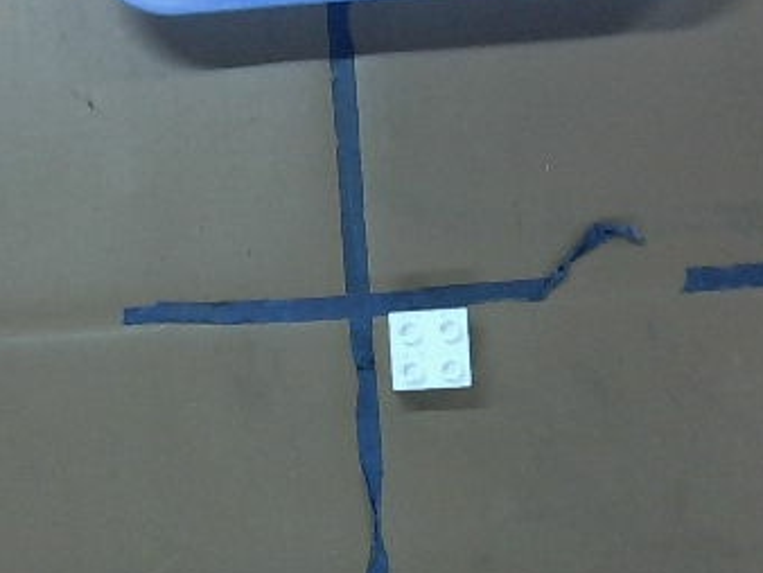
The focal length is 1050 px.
required jaw opening for the white block: 3.2 centimetres
the white block z-depth: 42.5 centimetres
